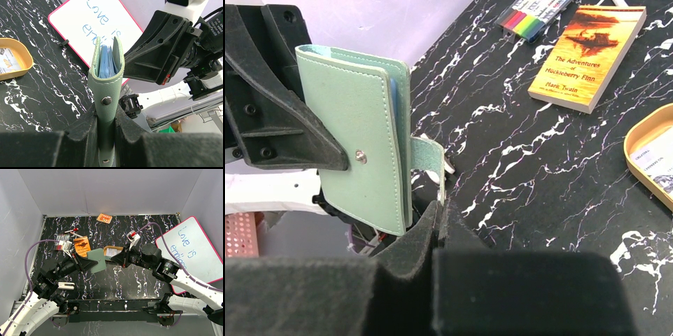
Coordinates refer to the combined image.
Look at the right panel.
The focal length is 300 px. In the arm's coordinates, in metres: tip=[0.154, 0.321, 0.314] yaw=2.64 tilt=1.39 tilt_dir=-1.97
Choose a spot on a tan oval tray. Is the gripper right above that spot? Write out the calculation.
Tan oval tray: pixel (629, 143)
Where the gripper would land: (572, 280)
Gap right in the image ~ 0.102 m
Gap up in the image ~ 0.146 m
Image right, in the arm's axes = (cos(yaw), sin(yaw)) = (cos(2.64), sin(2.64)) = (-0.877, 0.481)
Image up, in the arm's axes = (-sin(yaw), cos(yaw)) = (-0.481, -0.877)
Move = gap right * image right + gap up * image up = 0.102 * (-0.877, 0.481) + 0.146 * (-0.481, -0.877) = (-0.160, -0.079) m
Goal = tip + move = (0.154, 0.321) + (-0.160, -0.079) = (-0.006, 0.242) m
Distance to move = sqrt((-0.160)**2 + (-0.079)**2) = 0.178 m
Lined up (within 0.02 m)? 0.178 >= 0.02, so no
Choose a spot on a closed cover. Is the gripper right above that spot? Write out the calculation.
Closed cover: pixel (358, 133)
Where the gripper would land: (572, 280)
Gap right in the image ~ -0.036 m
Gap up in the image ~ 0.042 m
Image right, in the arm's axes = (cos(yaw), sin(yaw)) = (cos(2.64), sin(2.64)) = (-0.877, 0.481)
Image up, in the arm's axes = (-sin(yaw), cos(yaw)) = (-0.481, -0.877)
Move = gap right * image right + gap up * image up = -0.036 * (-0.877, 0.481) + 0.042 * (-0.481, -0.877) = (0.011, -0.054) m
Goal = tip + move = (0.154, 0.321) + (0.011, -0.054) = (0.165, 0.267) m
Distance to move = sqrt(0.011**2 + (-0.054)**2) = 0.055 m
Lined up (within 0.02 m)? 0.055 >= 0.02, so no
